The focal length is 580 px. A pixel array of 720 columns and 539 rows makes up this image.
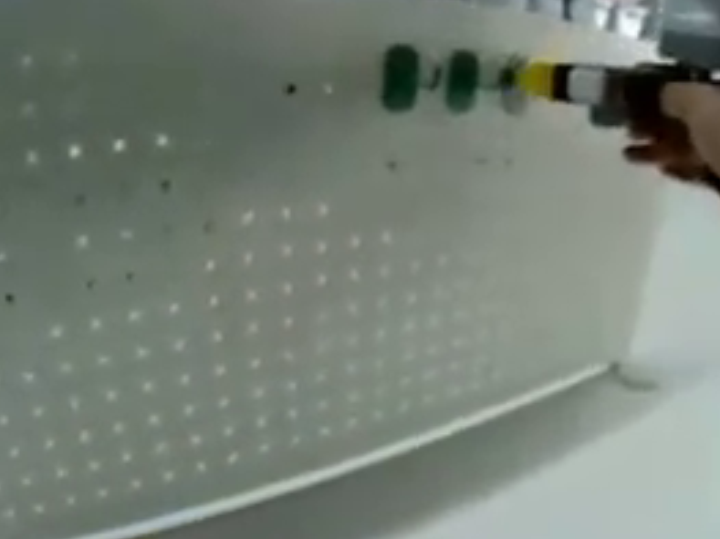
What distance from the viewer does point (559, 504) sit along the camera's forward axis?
0.43 meters

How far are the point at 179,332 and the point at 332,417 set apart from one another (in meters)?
0.15

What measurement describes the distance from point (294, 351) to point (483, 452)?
20.8 centimetres

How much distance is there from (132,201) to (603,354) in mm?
523

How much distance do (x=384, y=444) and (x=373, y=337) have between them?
11.0 cm

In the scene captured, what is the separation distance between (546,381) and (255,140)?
39.8cm

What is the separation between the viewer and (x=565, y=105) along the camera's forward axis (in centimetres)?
44.6

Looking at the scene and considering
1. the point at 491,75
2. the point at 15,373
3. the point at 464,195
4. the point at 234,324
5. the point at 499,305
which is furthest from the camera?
the point at 499,305

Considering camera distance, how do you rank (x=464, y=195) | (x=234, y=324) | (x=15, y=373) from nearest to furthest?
(x=15, y=373), (x=234, y=324), (x=464, y=195)

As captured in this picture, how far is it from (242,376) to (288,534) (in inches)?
5.02

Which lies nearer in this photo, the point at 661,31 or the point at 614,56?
the point at 661,31

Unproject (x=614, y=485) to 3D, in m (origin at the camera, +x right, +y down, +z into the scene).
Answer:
(0.215, 0.190, 0.445)

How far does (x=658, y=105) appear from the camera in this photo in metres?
0.29

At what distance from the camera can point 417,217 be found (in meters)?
0.41

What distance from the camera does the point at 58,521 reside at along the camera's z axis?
0.35m

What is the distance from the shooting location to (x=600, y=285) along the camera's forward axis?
561mm

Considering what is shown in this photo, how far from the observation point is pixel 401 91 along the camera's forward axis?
0.37m

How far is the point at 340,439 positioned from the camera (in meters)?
0.46

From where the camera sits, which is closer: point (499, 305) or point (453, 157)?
point (453, 157)

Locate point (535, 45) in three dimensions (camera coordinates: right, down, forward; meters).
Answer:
(0.128, -0.173, 0.408)

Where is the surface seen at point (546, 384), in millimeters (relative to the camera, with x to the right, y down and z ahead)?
(192, 121, 576)

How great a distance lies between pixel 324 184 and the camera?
1.213ft

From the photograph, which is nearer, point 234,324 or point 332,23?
point 332,23
